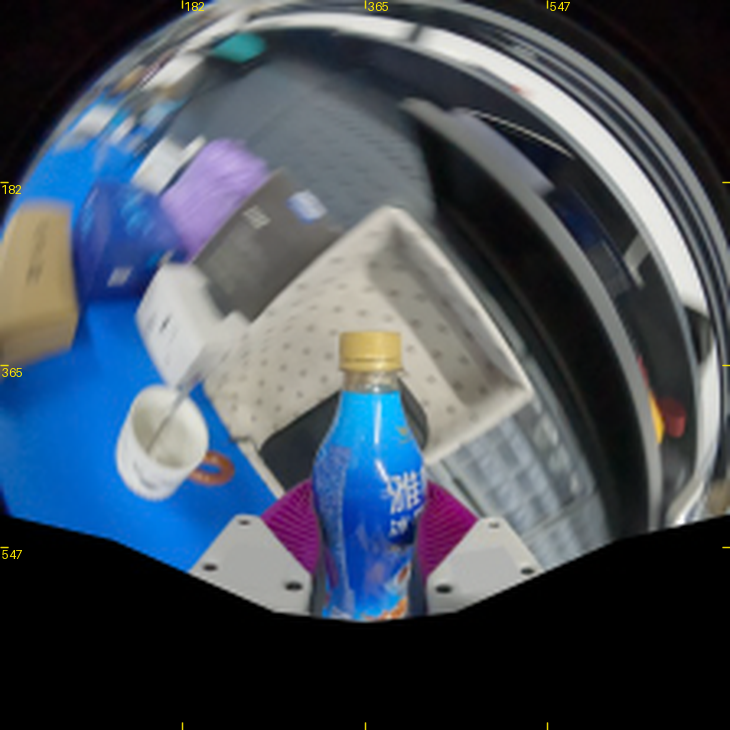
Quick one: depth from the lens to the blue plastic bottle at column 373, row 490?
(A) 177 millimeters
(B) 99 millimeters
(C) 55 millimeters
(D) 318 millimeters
(B)
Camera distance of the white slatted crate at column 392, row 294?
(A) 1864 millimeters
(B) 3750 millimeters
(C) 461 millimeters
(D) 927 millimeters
(C)
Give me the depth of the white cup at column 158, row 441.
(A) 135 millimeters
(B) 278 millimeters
(B)
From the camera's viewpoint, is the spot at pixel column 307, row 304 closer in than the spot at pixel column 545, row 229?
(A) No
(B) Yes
(A)
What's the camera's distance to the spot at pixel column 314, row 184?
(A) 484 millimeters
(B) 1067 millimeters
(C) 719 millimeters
(C)
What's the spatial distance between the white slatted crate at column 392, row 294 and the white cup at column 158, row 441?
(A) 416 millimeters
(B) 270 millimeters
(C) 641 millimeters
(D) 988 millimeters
(A)
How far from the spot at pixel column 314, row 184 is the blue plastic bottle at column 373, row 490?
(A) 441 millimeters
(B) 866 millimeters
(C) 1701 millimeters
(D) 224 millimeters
(B)
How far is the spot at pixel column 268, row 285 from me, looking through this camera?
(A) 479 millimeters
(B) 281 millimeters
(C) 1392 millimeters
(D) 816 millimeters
(A)
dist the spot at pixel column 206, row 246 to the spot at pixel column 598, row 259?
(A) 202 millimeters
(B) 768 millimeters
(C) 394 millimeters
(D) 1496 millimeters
(B)
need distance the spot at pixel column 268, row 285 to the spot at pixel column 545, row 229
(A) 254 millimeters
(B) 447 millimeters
(B)
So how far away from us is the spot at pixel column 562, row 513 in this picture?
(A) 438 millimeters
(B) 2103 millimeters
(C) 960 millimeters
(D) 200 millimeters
(A)
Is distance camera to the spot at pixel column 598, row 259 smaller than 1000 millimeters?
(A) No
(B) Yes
(B)
